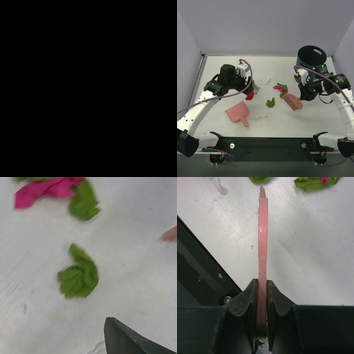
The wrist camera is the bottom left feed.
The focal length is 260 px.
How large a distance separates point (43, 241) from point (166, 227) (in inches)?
7.85

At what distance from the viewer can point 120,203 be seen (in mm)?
427

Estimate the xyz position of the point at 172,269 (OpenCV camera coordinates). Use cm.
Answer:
(13.1, 0.8, 42.4)

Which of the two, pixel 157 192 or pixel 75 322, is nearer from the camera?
pixel 75 322

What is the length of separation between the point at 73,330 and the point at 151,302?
0.129 metres

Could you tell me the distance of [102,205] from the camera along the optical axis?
1.374 ft

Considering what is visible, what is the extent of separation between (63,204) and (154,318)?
0.728ft

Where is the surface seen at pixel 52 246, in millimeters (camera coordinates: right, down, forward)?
(-55, -28, 384)

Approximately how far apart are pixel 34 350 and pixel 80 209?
217mm

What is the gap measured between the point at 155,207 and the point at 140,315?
0.176m

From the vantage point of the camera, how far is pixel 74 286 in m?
0.369

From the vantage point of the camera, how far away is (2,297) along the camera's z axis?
13.80 inches

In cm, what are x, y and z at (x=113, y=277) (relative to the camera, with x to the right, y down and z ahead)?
(3.6, 1.9, 39.7)

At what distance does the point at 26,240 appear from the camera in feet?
1.237

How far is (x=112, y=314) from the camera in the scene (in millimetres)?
384

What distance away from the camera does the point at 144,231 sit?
1.399ft

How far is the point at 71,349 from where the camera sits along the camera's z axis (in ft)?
1.175

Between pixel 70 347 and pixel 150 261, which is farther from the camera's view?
pixel 150 261

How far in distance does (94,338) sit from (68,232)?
0.163 m

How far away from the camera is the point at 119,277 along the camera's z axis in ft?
1.311

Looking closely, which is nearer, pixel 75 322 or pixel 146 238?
pixel 75 322
